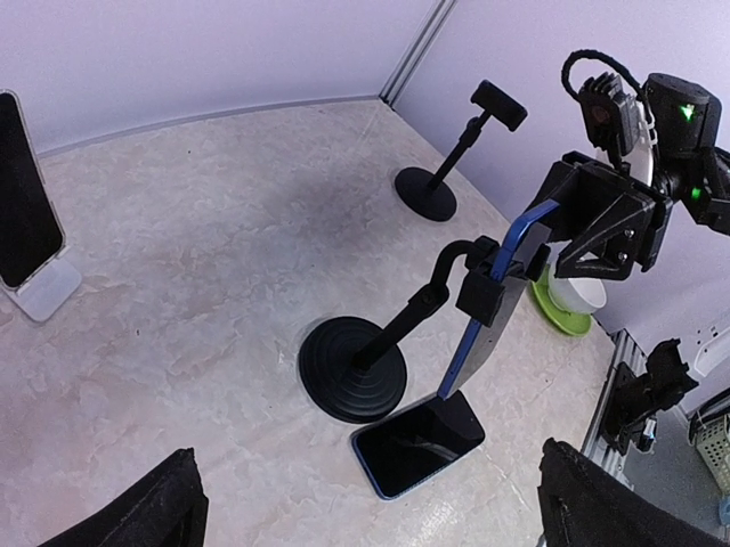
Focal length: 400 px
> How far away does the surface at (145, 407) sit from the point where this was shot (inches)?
approximately 11.2 inches
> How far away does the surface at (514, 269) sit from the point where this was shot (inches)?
approximately 8.7 inches
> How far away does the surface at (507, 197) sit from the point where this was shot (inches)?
approximately 31.5 inches
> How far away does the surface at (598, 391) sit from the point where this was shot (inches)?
approximately 22.1 inches
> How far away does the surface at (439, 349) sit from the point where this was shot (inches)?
approximately 18.4 inches
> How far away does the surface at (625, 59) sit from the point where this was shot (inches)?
approximately 21.2 inches
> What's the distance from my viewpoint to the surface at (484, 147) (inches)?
approximately 31.1 inches
